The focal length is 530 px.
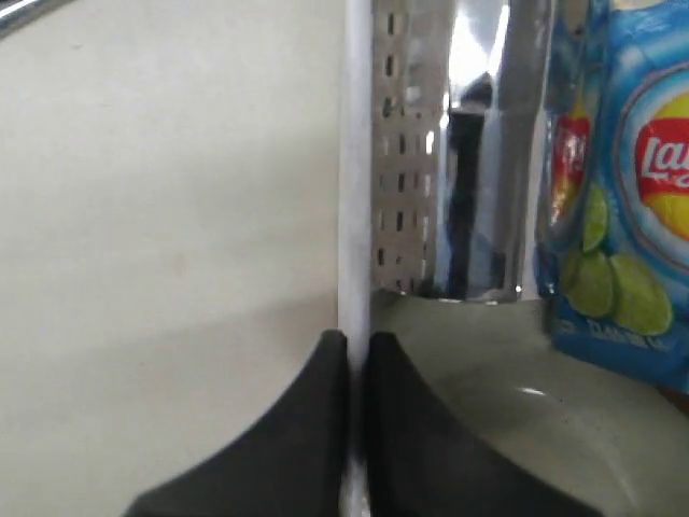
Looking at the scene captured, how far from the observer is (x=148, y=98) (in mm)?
177

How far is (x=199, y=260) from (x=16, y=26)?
93 mm

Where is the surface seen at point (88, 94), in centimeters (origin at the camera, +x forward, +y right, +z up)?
(17.5, -8.3, 4.7)

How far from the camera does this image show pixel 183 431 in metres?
0.205

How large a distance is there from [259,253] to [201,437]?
0.252 feet

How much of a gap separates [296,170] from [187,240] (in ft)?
0.151

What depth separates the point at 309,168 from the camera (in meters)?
0.187

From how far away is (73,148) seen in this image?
0.178m

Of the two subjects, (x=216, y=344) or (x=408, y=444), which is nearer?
(x=408, y=444)

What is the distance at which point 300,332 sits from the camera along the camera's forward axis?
20.1 cm

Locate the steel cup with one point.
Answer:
(483, 161)

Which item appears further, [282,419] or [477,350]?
[477,350]

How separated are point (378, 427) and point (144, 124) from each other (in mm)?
136

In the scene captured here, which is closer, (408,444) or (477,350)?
(408,444)

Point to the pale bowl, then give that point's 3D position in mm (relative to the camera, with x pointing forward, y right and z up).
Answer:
(517, 377), at (202, 66, -53)

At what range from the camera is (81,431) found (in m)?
0.201

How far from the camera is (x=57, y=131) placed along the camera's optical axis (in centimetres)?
17.7

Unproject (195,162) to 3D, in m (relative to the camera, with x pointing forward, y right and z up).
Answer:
(0.183, -0.051, 0.026)

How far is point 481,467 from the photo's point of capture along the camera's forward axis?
6.6cm
